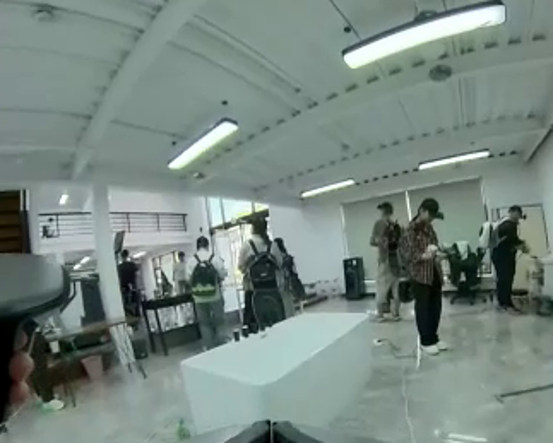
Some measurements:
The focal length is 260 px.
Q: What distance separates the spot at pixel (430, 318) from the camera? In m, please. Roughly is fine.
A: The distance from the camera to the spot at pixel (430, 318) comes out to 2.3 m.
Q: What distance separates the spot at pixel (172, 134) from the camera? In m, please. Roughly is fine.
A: The distance from the camera to the spot at pixel (172, 134) comes out to 3.3 m.
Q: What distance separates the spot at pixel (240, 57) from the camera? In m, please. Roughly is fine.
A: The distance from the camera to the spot at pixel (240, 57) comes out to 2.2 m.
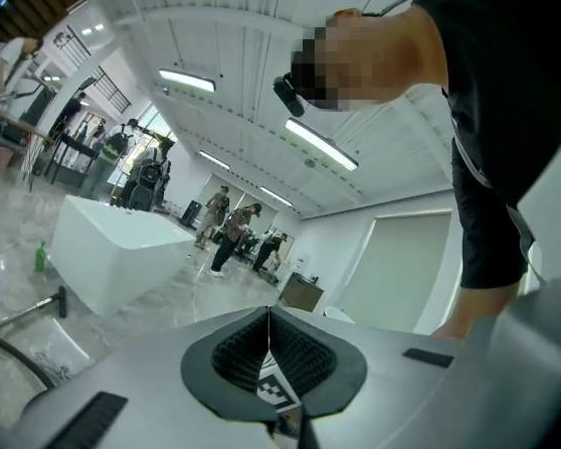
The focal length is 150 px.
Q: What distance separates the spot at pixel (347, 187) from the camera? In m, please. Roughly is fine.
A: The distance from the camera to the spot at pixel (347, 187) comes out to 3.1 m.
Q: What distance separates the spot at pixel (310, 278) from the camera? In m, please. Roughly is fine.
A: The distance from the camera to the spot at pixel (310, 278) comes out to 3.7 m.
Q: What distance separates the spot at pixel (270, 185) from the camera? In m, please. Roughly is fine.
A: The distance from the camera to the spot at pixel (270, 185) comes out to 4.9 m.
